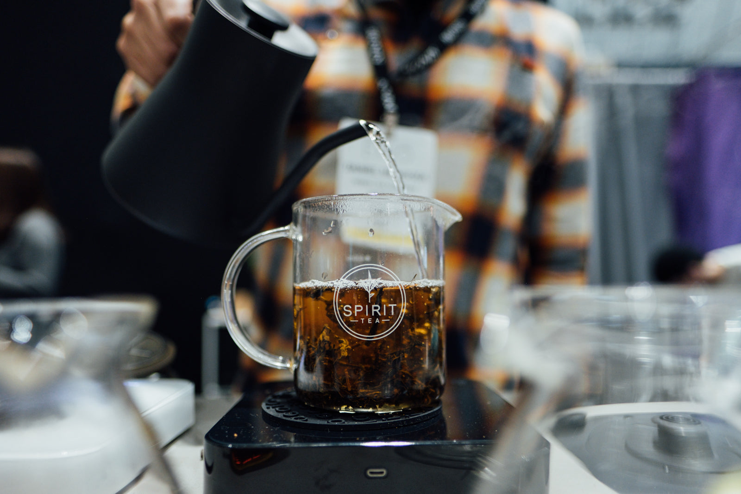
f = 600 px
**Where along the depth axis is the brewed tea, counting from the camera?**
31.7 cm.

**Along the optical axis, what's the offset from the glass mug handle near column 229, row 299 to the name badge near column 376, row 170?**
22.2 cm.

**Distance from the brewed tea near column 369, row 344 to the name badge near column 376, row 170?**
28.6 cm.

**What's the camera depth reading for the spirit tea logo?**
31.6 cm.

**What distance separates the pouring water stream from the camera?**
38.7 cm.

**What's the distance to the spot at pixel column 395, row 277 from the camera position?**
32.5 cm.

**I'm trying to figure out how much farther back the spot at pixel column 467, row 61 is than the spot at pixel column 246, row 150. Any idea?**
25.8 cm.

